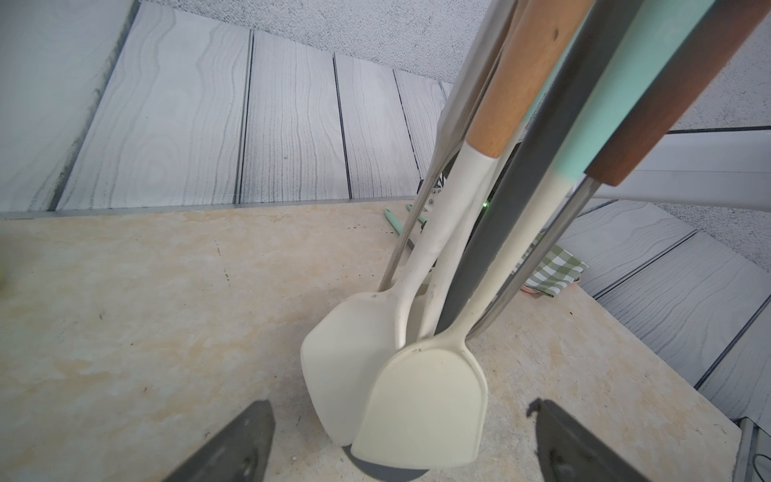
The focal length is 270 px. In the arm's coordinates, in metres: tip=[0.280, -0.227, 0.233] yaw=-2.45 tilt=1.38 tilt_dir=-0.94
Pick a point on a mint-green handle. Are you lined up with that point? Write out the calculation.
Mint-green handle: pixel (665, 21)
Where the gripper would land if lowered straight down: below the picture
Error right in the picture ≈ 0.044 m
Error up in the picture ≈ 0.058 m
Picture right, in the arm's axes = (cos(yaw), sin(yaw)) = (cos(-2.45), sin(-2.45)) = (-0.770, -0.638)
Picture up, in the arm's axes = (-sin(yaw), cos(yaw)) = (0.638, -0.770)
Move = error right * picture right + error up * picture up = 0.044 * (-0.770, -0.638) + 0.058 * (0.638, -0.770) = (0.003, -0.073) m
Goal = tip + move = (0.280, -0.227) + (0.003, -0.073) = (0.283, -0.300) m
Distance to move = sqrt(0.003^2 + (-0.073)^2) = 0.073 m
Lined up (within 0.02 m)? 0.073 >= 0.02, so no
